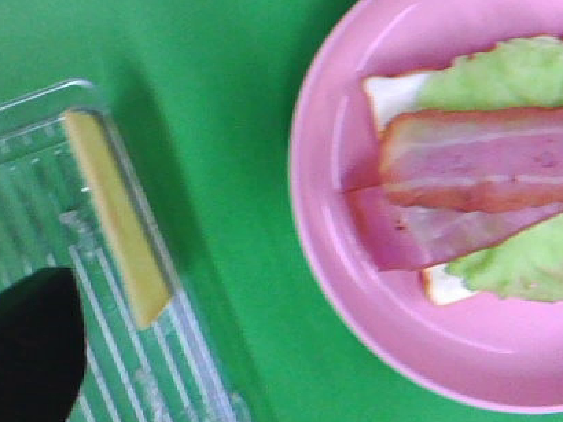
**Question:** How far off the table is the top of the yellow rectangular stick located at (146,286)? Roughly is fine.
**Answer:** Its top is 3 inches up.

